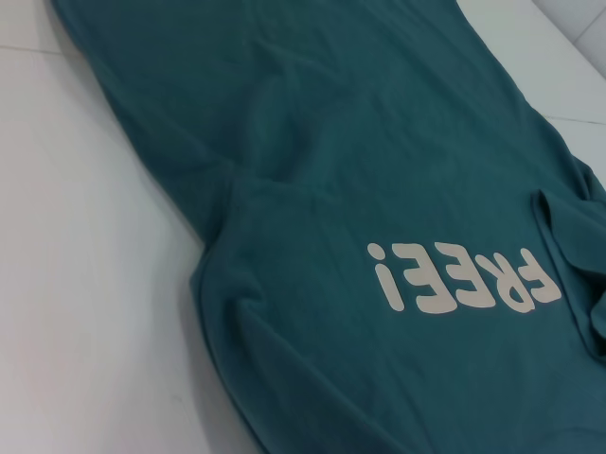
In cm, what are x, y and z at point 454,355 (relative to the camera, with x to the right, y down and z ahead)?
(9.1, 7.3, 33.8)

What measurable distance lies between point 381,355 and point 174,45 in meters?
0.259

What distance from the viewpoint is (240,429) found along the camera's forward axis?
253 mm

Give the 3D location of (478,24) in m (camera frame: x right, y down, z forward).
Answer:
(0.236, -0.269, 0.756)

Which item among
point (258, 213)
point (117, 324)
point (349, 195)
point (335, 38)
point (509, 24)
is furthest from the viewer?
point (509, 24)

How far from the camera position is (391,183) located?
0.425m

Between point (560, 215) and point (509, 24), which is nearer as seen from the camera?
point (560, 215)

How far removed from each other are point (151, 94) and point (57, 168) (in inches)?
3.65

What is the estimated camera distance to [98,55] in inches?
14.35

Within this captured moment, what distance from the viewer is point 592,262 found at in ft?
1.575

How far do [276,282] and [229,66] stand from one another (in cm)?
19.7

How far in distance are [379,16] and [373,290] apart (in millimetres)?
375

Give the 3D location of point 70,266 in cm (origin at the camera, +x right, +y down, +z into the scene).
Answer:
(-10.3, 1.6, 26.6)

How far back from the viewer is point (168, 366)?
25.6 centimetres

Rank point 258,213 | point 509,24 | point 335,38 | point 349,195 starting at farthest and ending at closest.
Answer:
1. point 509,24
2. point 335,38
3. point 349,195
4. point 258,213

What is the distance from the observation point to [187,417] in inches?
9.66

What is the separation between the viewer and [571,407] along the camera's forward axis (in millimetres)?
358

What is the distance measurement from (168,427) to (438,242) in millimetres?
237

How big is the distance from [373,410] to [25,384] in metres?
0.156

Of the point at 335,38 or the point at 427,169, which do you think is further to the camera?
the point at 335,38

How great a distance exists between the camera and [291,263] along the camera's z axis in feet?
1.044

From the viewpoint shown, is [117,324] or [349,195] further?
[349,195]

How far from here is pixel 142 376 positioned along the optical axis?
0.248 m
